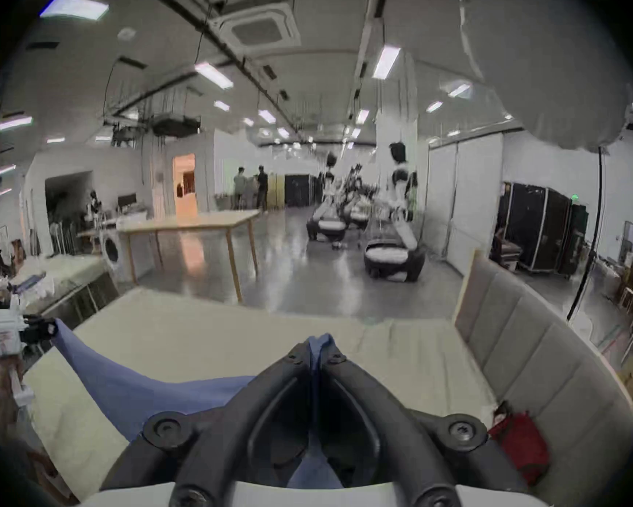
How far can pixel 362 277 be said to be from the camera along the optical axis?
242.5cm

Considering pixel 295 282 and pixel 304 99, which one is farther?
pixel 304 99

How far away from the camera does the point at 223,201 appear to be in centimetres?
673.2

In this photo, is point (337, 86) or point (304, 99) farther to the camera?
point (304, 99)

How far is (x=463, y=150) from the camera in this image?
2.143 meters

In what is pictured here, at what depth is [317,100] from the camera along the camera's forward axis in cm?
701.9

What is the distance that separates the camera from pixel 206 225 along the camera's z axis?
5.462 ft

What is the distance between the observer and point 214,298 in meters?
1.951

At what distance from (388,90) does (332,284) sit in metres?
5.576

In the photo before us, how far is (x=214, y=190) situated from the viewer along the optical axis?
6333 millimetres

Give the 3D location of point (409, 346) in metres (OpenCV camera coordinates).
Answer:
(0.380, 0.377, 0.738)

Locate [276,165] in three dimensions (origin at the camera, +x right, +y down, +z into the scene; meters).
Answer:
(-1.566, -3.464, 7.615)

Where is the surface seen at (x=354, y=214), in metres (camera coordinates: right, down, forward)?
(0.893, -0.909, 4.725)

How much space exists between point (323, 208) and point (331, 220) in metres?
0.293

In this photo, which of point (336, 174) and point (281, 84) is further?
point (281, 84)

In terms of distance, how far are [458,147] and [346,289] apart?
2555 mm

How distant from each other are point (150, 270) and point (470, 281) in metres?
3.584

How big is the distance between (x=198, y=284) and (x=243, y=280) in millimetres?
572

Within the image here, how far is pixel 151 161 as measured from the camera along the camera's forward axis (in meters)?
5.403

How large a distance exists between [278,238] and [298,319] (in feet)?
10.869

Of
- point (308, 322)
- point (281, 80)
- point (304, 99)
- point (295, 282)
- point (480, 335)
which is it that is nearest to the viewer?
point (480, 335)

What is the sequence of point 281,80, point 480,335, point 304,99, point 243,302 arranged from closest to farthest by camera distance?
point 480,335 < point 243,302 < point 281,80 < point 304,99

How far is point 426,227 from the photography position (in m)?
3.503
